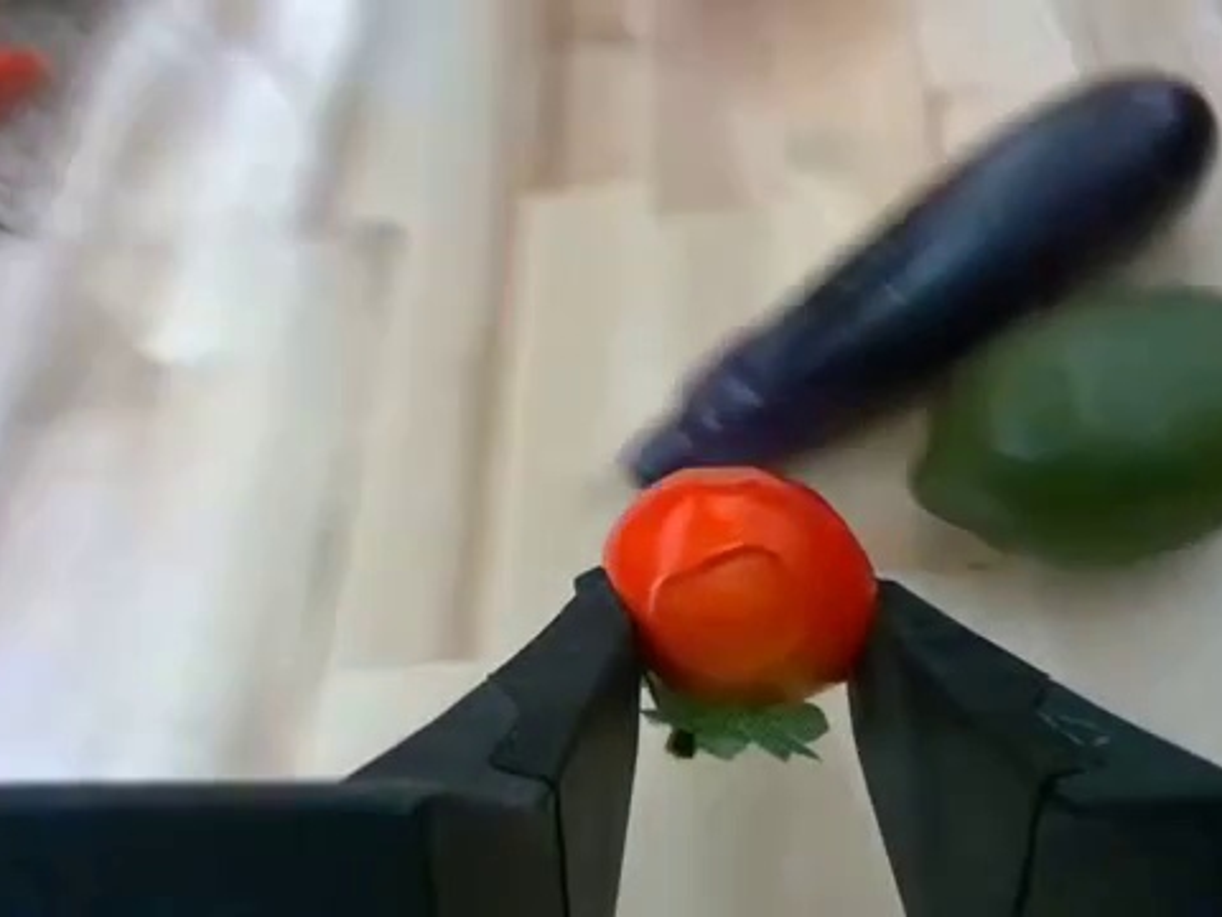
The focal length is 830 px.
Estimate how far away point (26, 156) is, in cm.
35.1
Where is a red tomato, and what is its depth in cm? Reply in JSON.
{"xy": [739, 564], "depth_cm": 8.9}
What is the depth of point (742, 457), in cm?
19.5
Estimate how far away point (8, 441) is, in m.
0.269
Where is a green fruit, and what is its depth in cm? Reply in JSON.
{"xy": [1129, 416], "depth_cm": 14.5}
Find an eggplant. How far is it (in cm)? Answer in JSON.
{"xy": [1083, 179], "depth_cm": 18.5}
